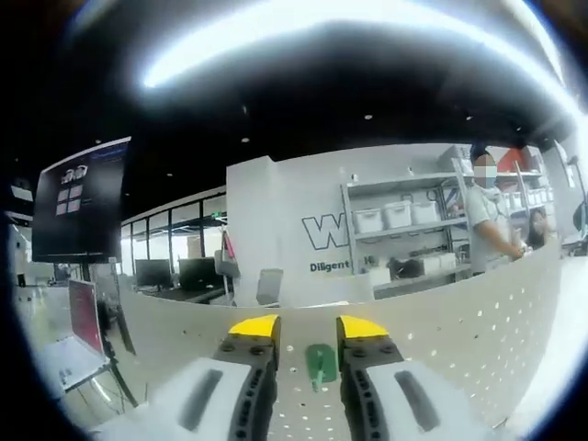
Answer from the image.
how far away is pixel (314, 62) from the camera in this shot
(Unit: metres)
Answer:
1.276
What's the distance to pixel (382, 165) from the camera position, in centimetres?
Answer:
254.1
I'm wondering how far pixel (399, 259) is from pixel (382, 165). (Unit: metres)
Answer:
1.324
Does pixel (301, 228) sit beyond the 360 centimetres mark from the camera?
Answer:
No
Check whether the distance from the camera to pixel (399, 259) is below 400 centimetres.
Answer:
Yes
